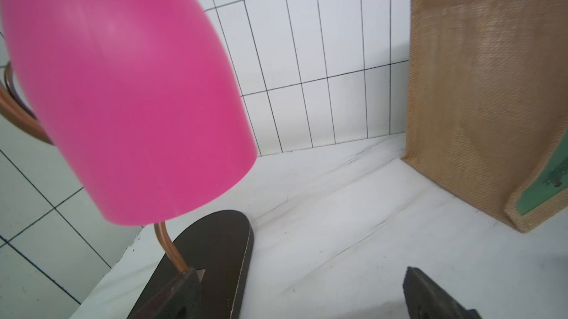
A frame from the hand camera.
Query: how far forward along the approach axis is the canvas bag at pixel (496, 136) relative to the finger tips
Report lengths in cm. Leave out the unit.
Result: 14.3
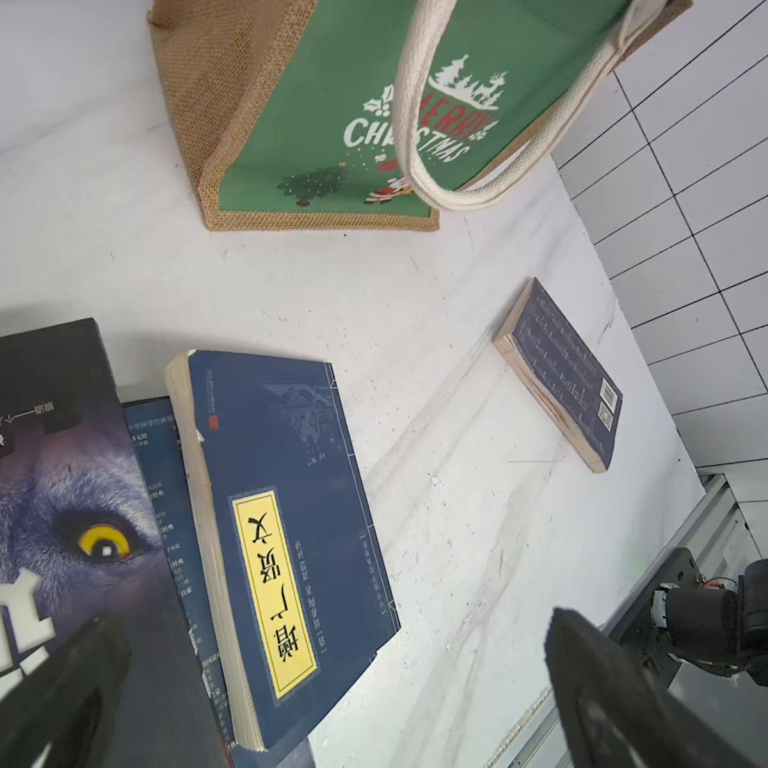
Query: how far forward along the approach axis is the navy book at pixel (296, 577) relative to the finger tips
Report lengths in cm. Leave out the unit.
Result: 10.8
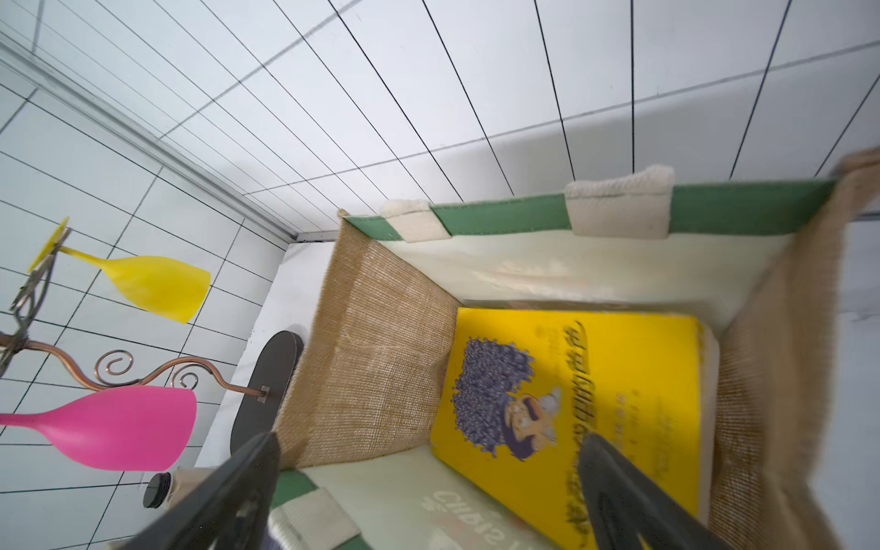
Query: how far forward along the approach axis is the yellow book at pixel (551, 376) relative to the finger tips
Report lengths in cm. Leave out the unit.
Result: 12.7
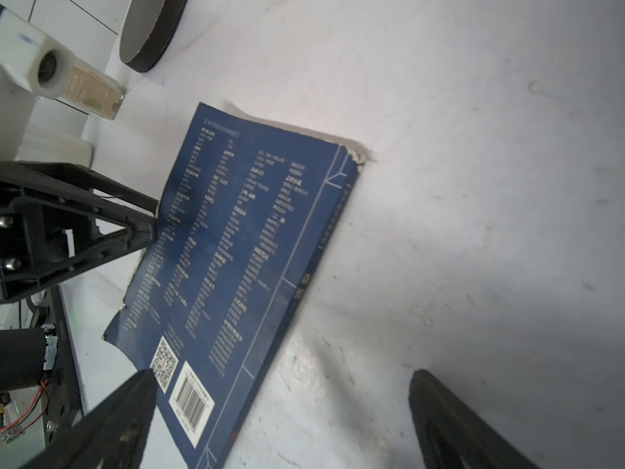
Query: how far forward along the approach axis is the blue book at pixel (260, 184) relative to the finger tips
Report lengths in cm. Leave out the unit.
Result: 8.2
